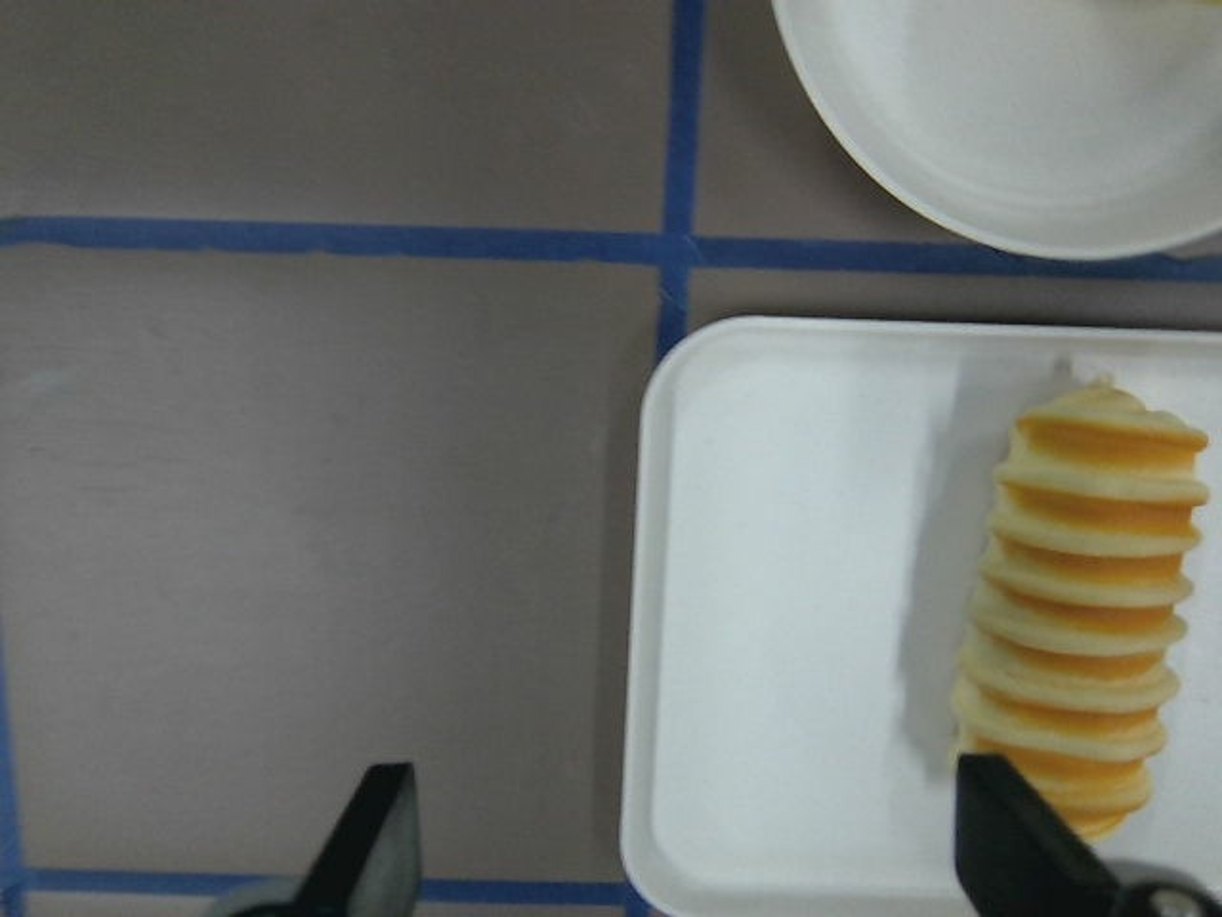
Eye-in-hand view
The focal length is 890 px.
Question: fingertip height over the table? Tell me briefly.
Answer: The fingertips are 15.0 centimeters off the table.

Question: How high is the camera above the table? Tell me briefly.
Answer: The camera is 29.5 centimeters above the table.

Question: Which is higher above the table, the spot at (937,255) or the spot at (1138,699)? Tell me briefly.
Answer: The one that's higher is the spot at (1138,699).

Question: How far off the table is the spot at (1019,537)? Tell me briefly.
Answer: The spot at (1019,537) is 3.5 centimeters above the table.

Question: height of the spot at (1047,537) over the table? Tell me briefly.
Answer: The spot at (1047,537) is 4.1 centimeters above the table.

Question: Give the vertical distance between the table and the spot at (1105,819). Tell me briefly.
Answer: Relative to the table, the height of the spot at (1105,819) is 4.2 centimeters.

